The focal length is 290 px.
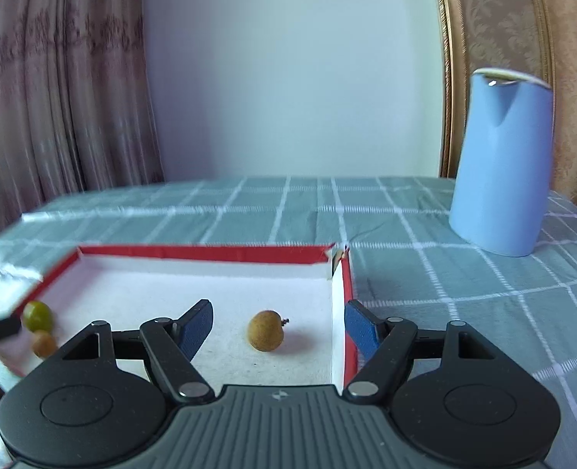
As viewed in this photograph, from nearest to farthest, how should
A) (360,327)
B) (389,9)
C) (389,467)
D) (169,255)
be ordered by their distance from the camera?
(389,467) < (360,327) < (169,255) < (389,9)

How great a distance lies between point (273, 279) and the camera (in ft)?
0.932

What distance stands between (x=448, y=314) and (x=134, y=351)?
24.5cm

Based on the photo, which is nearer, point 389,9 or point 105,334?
point 105,334

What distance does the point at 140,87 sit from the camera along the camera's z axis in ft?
3.626

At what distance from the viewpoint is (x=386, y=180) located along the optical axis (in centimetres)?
56.2

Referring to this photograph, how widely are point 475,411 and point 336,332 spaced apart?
0.583ft

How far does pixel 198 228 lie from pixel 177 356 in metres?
0.355

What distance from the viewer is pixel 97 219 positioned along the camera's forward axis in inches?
18.24

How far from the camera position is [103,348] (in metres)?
0.066

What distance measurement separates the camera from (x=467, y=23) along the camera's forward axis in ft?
1.847

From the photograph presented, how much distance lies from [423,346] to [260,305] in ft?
0.609

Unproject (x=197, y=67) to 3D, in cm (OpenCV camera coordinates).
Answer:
(-37.9, -70.8, 102.6)

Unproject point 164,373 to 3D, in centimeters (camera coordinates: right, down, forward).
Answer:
(-3.0, 3.4, 6.0)

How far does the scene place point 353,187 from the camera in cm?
52.3

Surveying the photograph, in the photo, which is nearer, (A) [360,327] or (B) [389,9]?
(A) [360,327]

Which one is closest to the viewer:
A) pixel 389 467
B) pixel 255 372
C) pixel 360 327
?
pixel 389 467

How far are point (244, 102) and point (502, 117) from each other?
979 millimetres

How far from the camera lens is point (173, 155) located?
127.1cm

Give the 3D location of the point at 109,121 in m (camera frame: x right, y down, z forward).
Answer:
(-0.786, -0.504, 1.023)

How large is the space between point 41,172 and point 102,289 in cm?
83.6

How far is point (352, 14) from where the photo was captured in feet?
2.495

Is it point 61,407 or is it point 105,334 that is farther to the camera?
point 105,334
